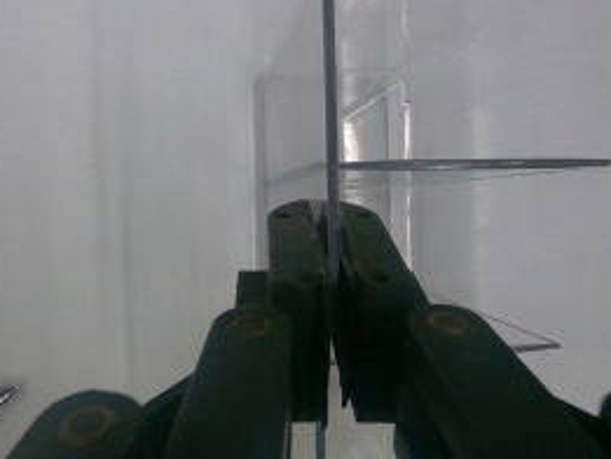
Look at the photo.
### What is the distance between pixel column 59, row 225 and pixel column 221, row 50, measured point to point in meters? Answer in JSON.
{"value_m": 0.08}

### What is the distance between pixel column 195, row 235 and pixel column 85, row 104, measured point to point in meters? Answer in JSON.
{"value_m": 0.06}

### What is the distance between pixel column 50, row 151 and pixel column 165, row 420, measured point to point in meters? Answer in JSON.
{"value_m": 0.13}

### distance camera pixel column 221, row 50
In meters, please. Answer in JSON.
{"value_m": 0.18}

